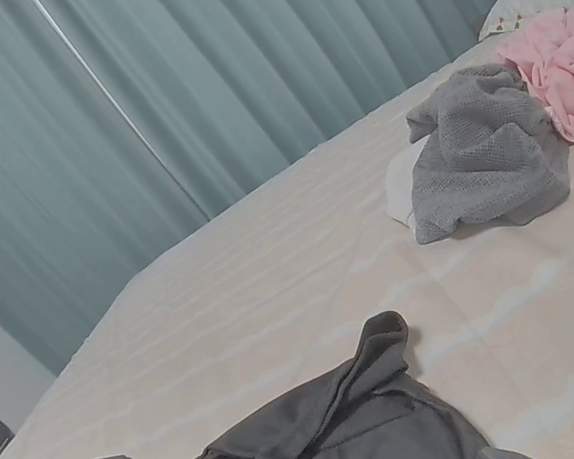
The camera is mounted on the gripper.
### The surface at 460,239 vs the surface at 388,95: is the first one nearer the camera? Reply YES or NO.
YES

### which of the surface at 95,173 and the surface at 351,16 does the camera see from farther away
surface at 95,173

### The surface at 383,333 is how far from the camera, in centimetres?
23

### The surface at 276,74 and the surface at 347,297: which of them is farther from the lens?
surface at 276,74

